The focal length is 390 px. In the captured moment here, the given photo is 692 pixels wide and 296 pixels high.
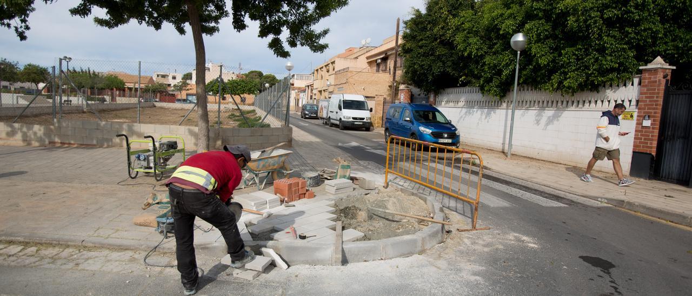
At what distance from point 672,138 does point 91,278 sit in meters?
11.7

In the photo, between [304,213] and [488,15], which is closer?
[304,213]

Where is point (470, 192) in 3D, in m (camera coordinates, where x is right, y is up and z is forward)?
(2.53, -0.89, 7.97)

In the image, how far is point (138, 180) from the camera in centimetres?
775

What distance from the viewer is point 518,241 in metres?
5.12

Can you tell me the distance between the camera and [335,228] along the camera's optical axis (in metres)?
5.09

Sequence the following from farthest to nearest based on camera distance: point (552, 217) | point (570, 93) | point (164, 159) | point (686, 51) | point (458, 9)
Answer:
point (458, 9), point (570, 93), point (686, 51), point (164, 159), point (552, 217)

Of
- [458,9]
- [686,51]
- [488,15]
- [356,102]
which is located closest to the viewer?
[686,51]

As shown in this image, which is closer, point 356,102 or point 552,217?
point 552,217

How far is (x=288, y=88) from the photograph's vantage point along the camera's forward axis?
13.1 m

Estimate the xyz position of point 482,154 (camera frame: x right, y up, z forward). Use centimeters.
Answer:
(483, -24, 1388)

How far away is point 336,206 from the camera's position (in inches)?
249

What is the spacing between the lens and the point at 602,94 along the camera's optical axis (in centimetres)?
1109

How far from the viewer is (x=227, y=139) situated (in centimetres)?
1157

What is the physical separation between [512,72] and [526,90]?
874 mm

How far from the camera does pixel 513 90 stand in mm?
13969

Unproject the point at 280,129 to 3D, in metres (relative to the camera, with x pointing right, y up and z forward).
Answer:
(-2.16, 0.62, 13.02)

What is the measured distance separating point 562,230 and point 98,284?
577cm

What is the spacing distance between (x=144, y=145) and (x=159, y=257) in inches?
343

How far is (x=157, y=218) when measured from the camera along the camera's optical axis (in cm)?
488

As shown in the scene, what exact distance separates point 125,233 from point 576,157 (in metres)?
11.9

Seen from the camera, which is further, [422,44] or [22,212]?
[422,44]

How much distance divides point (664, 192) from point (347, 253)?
762 cm
